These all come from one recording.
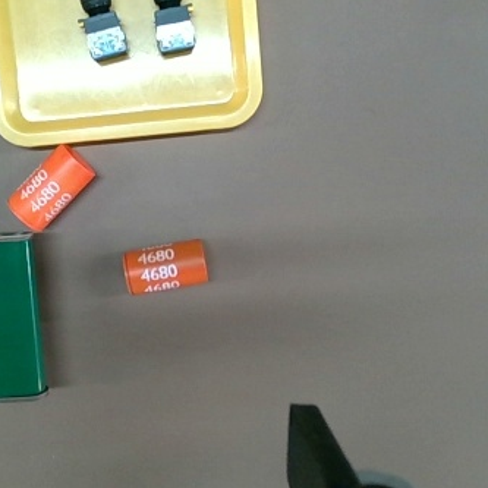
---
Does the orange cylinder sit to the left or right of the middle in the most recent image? Left.
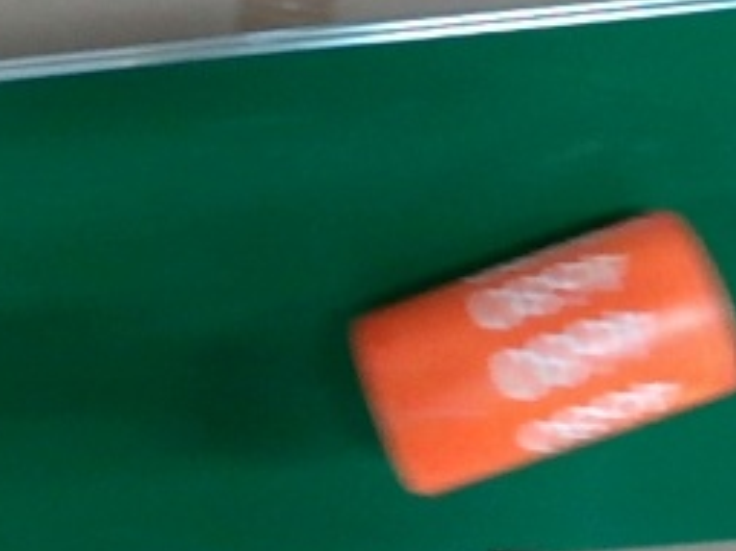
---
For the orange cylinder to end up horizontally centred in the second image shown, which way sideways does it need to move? Left.
